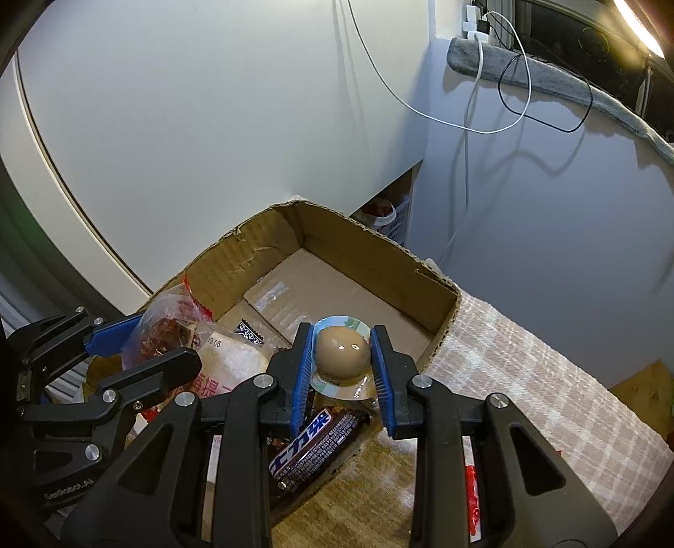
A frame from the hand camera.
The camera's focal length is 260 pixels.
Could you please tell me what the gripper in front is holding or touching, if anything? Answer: The gripper is holding a packaged brown egg between its blue-lined fingers.
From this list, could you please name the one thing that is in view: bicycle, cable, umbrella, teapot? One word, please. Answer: Cable
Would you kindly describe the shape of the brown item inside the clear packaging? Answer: Rounded, like an egg
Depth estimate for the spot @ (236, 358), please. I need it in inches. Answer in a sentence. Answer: The depth of the spot @ (236, 358) is 5.6 inches.
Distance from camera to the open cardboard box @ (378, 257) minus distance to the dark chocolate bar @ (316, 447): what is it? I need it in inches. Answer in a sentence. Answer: The front-to-back separation from the dark chocolate bar @ (316, 447) back to the open cardboard box @ (378, 257) is 2.9 inches.
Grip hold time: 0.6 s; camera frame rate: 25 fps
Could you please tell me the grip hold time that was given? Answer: 0.6 s
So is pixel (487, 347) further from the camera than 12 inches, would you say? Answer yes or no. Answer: no
